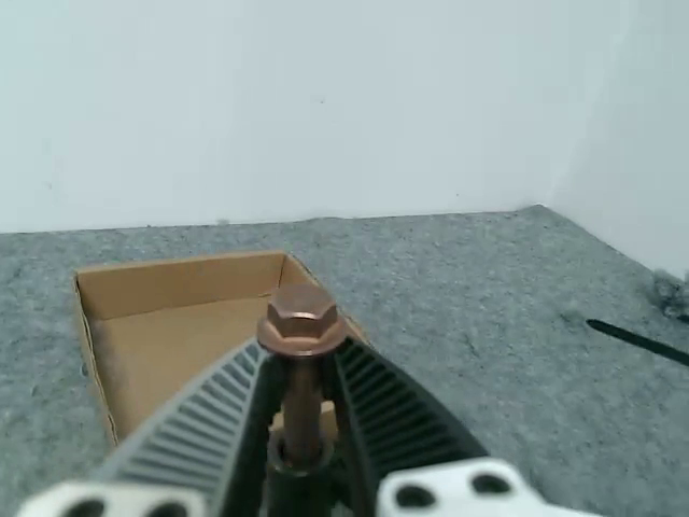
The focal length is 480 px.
What's the depth to point x=542, y=403? Give it in metres. I'd say 0.378 m.
quick check: point x=84, y=400 or point x=494, y=391 closer to cam? Point x=84, y=400 is closer to the camera.
distance point x=488, y=389 and point x=84, y=400
Give it in metres. The distance is about 0.281 m.
Order point x=488, y=389 and point x=427, y=23 by distance to the camera: which is closest? Point x=488, y=389 is closer.
Depth to point x=173, y=60, please. Give it in metres. 0.401 m from the camera.
How far does the camera sit from point x=664, y=139? Give it in metres. Maybe 0.626 m.
